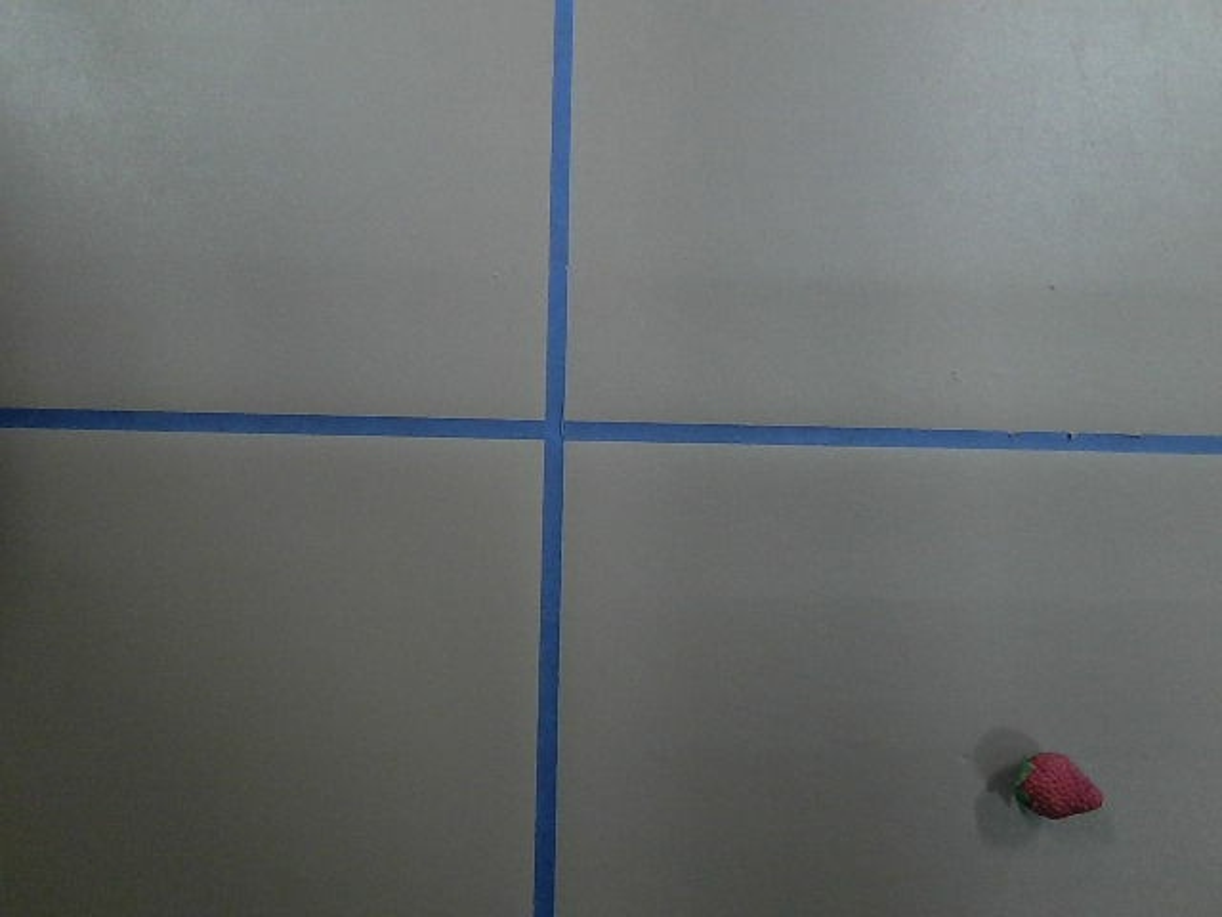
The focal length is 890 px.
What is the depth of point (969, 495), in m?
0.453
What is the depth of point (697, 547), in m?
0.444
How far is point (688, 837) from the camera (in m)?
0.430
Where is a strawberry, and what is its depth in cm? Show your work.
Pixel: (1056, 788)
Opposite edges: (1035, 813), (1077, 766)
Span in the image = √((1077 - 1035)² + (813 - 766)²) = 63 px
Physical span ≈ 3.0 cm
Depth = focal length · physical span / span in the image = 890 · 3.0 / 63 = 42.4 cm
